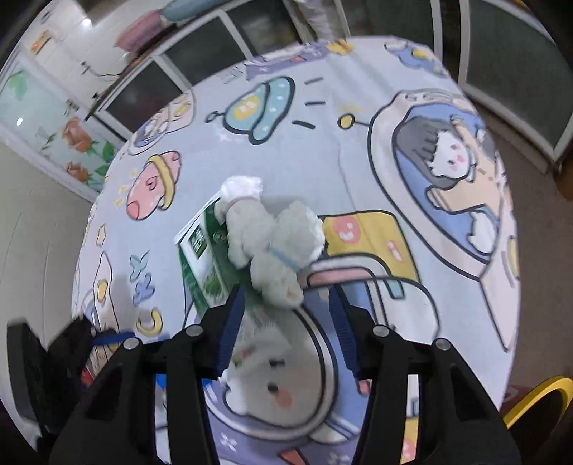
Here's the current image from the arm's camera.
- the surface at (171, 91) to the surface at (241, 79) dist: 104.7cm
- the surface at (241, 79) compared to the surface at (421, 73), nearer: the surface at (421, 73)
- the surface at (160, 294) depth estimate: 23.8cm
